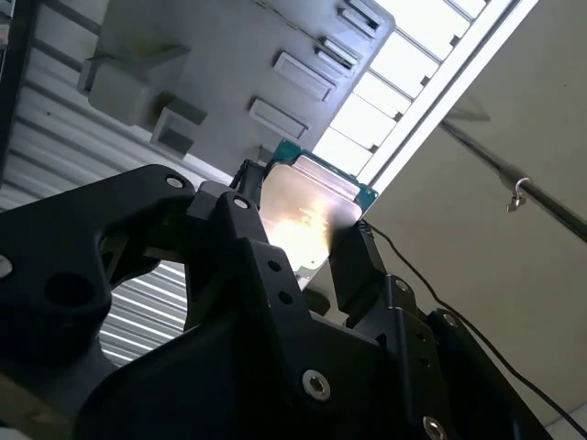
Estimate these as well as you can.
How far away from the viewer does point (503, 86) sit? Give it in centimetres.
113.4 centimetres
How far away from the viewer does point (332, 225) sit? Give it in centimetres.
14.8 centimetres
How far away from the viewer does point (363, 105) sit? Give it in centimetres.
35.5 centimetres
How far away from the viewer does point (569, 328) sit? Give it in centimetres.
175.3 centimetres
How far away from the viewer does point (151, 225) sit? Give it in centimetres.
9.7 centimetres
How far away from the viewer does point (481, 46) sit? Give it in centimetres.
32.6 centimetres
